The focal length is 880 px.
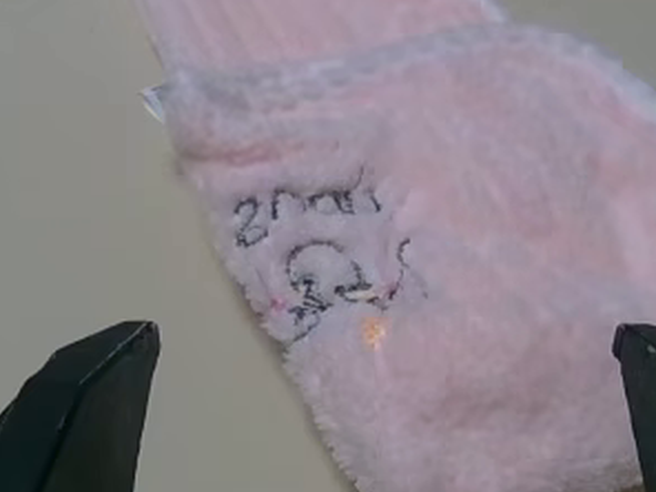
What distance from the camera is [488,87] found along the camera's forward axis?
263 millimetres

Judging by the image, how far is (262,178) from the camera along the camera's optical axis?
23.6 centimetres

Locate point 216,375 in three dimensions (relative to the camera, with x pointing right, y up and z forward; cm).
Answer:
(-2.7, -3.2, 21.1)

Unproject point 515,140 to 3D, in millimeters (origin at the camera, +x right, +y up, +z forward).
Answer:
(52, 29, 248)

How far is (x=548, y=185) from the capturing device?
23.6cm

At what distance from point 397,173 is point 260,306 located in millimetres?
56

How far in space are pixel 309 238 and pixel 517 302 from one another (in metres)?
0.055

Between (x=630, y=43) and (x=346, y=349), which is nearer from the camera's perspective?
(x=346, y=349)

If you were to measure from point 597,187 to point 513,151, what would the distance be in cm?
2.4

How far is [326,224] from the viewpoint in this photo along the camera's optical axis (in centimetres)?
22.7

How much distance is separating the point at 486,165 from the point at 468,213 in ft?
0.067

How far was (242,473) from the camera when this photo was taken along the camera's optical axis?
193 mm

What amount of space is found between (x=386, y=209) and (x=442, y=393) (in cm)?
6.0

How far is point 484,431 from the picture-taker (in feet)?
0.619

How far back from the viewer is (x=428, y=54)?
0.267 m

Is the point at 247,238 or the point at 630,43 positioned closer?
the point at 247,238

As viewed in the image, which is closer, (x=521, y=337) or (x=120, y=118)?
(x=521, y=337)

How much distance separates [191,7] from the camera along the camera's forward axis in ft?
1.016

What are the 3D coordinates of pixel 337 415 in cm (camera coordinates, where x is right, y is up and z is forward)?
(0.2, -3.7, 18.9)

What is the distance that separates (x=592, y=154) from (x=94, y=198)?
5.55 inches

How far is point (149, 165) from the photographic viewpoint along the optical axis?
262 mm
